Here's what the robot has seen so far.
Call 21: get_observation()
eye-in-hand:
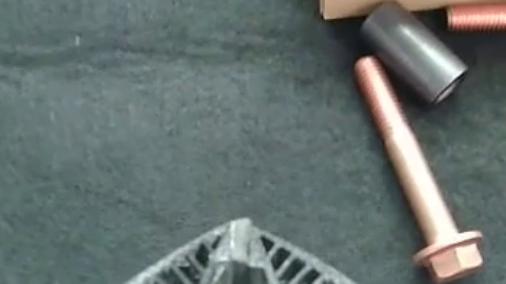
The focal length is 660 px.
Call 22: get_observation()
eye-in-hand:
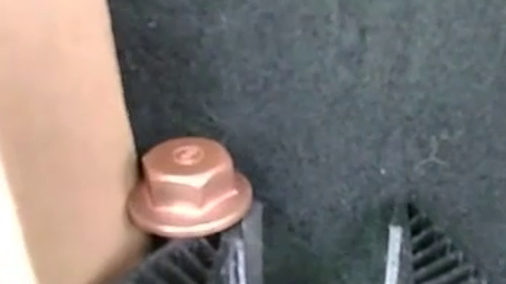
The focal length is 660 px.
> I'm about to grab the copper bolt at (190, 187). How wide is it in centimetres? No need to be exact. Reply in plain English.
In reality, the copper bolt at (190, 187) is 2 cm wide.
